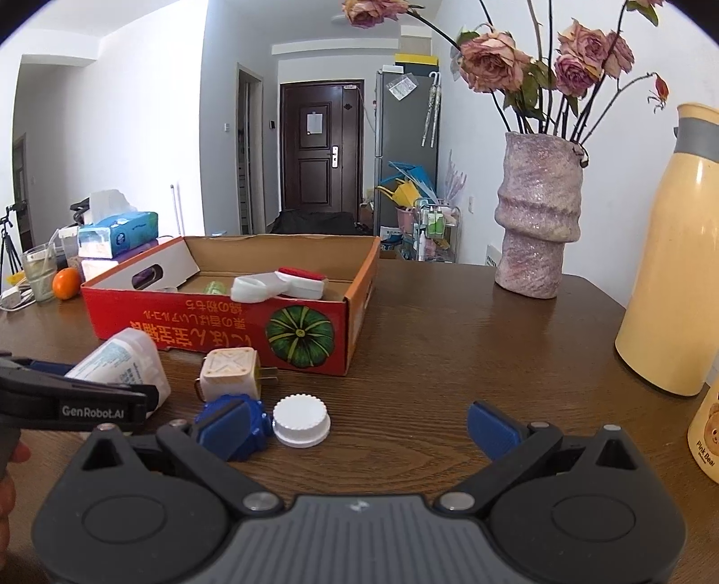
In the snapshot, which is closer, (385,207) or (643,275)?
(643,275)

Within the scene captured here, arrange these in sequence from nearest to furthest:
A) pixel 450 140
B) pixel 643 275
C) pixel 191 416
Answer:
pixel 191 416 → pixel 643 275 → pixel 450 140

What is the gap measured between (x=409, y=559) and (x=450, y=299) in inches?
16.35

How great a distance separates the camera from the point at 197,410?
0.23 metres

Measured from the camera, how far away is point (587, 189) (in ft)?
2.00

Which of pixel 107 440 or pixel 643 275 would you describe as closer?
pixel 107 440

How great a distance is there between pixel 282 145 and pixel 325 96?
0.92 meters

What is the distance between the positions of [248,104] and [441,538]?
4358mm

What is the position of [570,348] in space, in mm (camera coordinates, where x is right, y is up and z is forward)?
(237, -27, 326)

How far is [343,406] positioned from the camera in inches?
9.83

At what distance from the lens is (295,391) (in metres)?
0.26

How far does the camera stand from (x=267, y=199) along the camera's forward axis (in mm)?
3975

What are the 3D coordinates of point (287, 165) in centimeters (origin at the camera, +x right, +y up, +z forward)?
(-103.8, 222.6, 422.8)

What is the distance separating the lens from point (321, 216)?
66.14 inches

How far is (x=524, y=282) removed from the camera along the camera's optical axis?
44.7 centimetres

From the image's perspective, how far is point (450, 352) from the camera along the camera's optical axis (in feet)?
1.05

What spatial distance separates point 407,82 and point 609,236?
2.59m

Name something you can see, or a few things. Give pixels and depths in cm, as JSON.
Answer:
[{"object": "blue cap", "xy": [234, 425], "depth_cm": 10.8}, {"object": "red cardboard box", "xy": [215, 324], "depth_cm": 27.4}]
